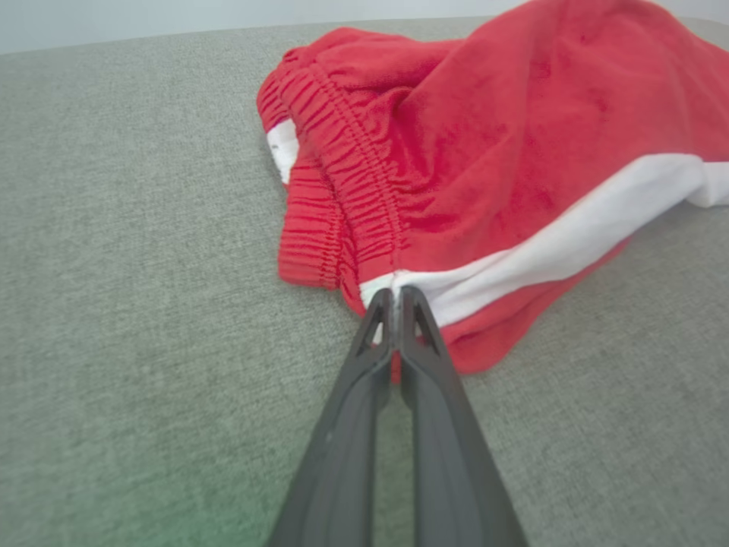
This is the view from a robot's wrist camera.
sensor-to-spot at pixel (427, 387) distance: 7.0 centimeters
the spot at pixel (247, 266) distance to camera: 12.7 centimeters
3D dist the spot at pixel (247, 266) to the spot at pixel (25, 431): 7.3 centimeters
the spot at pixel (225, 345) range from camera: 11.1 centimeters
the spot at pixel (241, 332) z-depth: 11.4 centimeters
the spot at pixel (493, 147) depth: 11.2 centimeters
